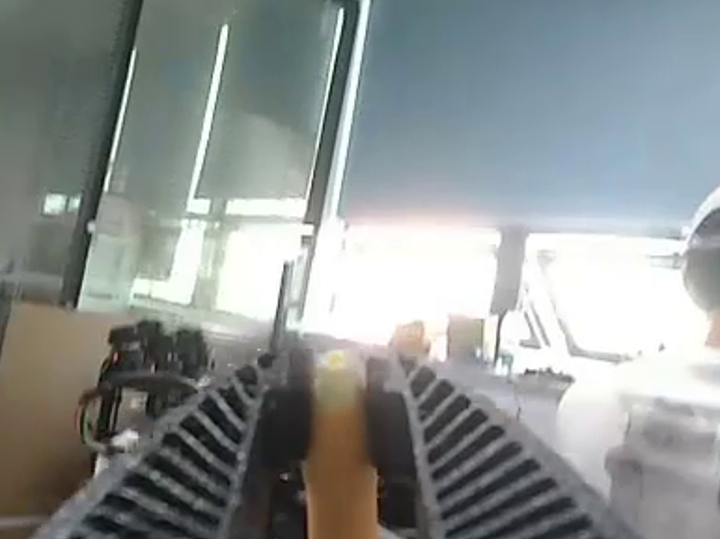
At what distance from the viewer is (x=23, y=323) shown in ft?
7.65

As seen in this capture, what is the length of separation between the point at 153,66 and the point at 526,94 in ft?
4.26

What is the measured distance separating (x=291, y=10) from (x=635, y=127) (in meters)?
1.52

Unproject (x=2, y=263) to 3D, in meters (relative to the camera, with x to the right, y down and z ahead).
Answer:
(-1.086, -0.020, 2.645)

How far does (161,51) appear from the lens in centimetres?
297.2

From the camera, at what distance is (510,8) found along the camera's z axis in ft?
9.02

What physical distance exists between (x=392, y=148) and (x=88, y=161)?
102.7 cm

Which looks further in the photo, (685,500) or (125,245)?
(125,245)

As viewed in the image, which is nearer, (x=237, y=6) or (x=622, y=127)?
(x=622, y=127)

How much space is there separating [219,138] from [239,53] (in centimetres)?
33.8

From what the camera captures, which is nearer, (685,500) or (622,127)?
(685,500)

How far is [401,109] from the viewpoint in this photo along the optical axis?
3.02m

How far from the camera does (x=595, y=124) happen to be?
2.44 metres

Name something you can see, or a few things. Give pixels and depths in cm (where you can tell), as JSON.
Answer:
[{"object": "bright window", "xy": [407, 278]}, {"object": "blue roller blind", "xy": [575, 60], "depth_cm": 253.1}]

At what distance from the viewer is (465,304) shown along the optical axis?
2.62 m

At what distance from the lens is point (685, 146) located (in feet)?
7.31

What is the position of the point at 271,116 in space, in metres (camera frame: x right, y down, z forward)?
(-0.340, -0.587, 3.235)

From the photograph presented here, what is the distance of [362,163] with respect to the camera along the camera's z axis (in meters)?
3.10
